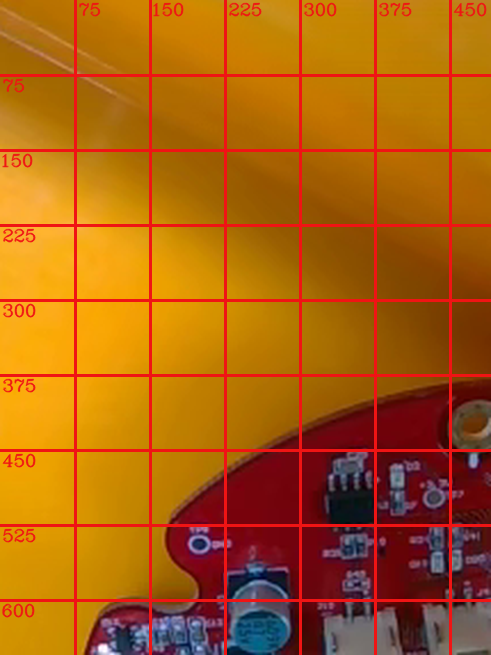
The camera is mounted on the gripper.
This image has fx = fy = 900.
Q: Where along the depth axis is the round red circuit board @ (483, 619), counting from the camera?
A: Roughly 9.3 cm.
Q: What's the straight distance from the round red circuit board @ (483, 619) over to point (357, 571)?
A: Estimated: 1.5 cm.
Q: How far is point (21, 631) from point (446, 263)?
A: Roughly 6.6 cm in a straight line.
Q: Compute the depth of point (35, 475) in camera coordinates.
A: It's roughly 10.2 cm from the lens.
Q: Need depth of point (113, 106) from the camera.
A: I'd estimate 9.5 cm.
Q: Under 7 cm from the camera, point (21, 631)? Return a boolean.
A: false
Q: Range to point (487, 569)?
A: Somewhere near 9.3 cm.
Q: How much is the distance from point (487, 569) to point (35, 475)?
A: I get 5.2 cm.
